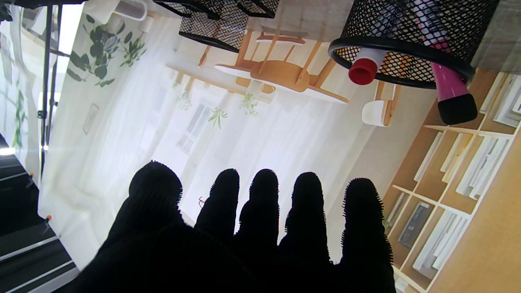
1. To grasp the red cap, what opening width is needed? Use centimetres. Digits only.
1.4
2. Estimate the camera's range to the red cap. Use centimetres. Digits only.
12.4
